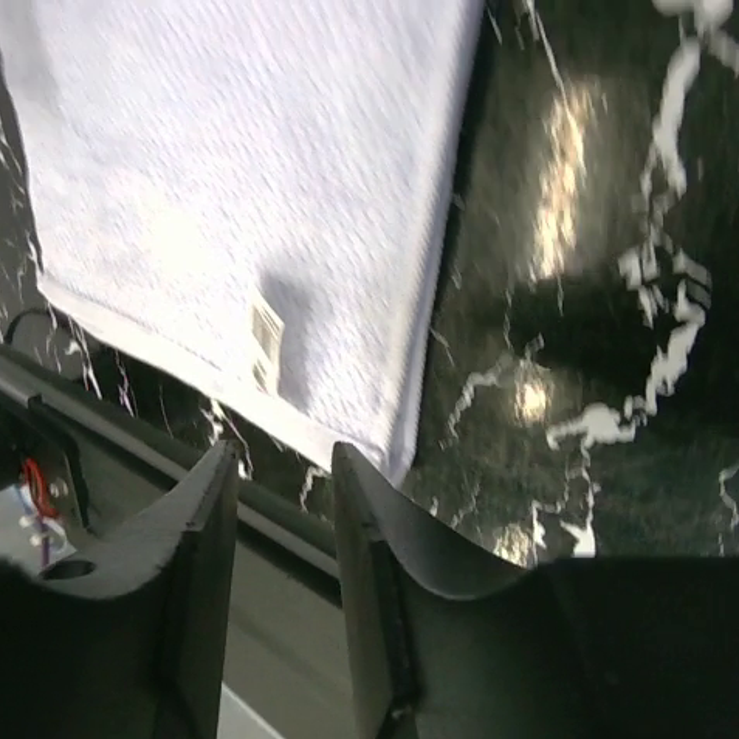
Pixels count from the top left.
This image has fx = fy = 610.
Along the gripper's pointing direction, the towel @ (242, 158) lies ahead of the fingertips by 11.1 cm.
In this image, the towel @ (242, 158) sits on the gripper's left.
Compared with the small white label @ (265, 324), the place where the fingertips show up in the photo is lower.
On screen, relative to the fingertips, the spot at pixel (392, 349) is higher.
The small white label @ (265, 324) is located 9.1 cm from the end effector's fingertips.
